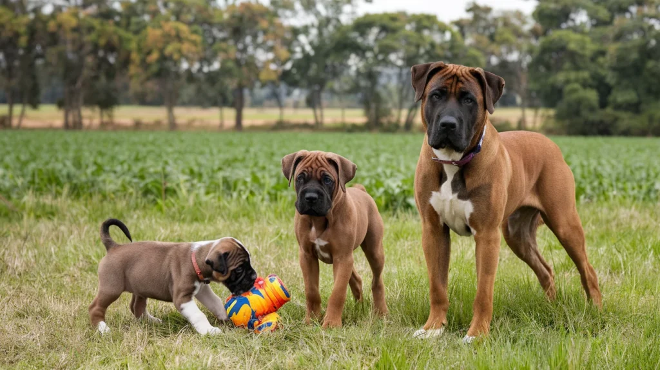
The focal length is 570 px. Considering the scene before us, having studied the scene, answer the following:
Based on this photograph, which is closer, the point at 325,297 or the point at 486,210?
the point at 486,210

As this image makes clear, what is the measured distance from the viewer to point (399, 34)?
6128cm

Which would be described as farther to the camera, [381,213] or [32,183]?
[32,183]

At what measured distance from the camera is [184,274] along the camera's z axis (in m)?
4.43

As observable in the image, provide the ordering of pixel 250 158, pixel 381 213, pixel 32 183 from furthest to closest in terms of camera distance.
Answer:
pixel 250 158
pixel 32 183
pixel 381 213

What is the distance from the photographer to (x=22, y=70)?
193 feet

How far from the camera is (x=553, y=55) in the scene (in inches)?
2347

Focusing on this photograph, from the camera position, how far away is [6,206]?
8984 mm

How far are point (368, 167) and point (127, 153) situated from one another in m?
11.0

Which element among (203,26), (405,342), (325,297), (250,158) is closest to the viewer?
(405,342)

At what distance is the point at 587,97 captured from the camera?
5509 cm

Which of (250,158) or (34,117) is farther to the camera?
(34,117)

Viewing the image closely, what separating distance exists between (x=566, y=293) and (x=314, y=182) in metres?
2.44

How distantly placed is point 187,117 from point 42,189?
6941 cm

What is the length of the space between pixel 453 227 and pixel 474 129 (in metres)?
0.80

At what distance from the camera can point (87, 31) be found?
58.9 m

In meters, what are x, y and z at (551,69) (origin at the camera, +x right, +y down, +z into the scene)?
(23.59, -12.26, 60.22)

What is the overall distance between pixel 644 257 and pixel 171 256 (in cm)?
491

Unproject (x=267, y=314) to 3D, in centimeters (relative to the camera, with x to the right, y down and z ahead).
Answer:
(-48, 101, 439)

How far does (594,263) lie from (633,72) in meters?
58.6

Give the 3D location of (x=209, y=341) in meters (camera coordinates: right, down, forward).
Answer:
(-0.87, 1.13, 4.08)

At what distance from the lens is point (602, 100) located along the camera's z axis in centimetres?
5947

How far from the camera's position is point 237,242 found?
14.7ft
